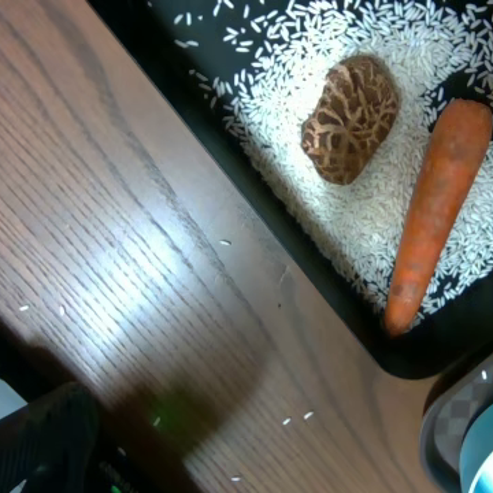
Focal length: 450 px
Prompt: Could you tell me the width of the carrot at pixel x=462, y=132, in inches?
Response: 0.9 inches

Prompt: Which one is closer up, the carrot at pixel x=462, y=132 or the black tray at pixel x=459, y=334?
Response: the carrot

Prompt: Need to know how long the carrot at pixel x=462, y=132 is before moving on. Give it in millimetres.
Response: 131 millimetres

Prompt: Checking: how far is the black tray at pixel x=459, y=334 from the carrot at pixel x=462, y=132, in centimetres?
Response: 11.1 centimetres

